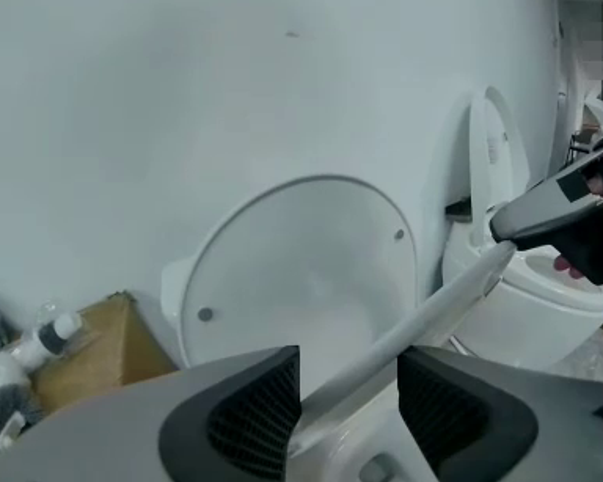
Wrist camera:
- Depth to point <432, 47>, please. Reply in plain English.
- Around 48.5 cm.
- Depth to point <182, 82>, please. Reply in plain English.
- Around 32.1 cm.
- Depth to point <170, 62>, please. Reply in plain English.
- Around 29.9 cm.
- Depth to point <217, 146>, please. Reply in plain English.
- Around 38.5 cm.
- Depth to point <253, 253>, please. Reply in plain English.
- Around 24.0 cm.
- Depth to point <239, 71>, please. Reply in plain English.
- Around 34.9 cm.
